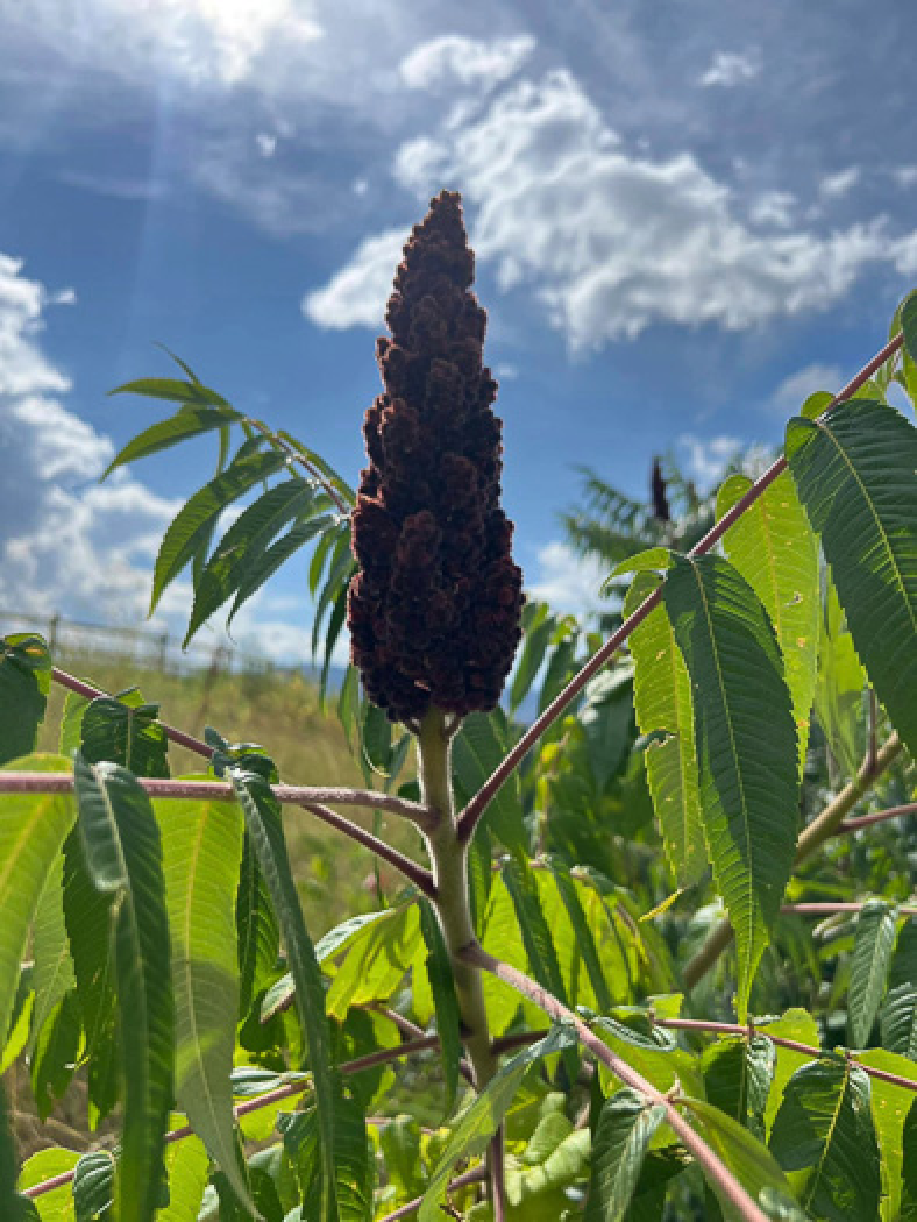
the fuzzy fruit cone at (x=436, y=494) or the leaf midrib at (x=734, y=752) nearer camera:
The leaf midrib.
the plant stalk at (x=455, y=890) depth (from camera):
561 mm.
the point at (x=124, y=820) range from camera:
393 mm.
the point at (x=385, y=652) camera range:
560 mm.
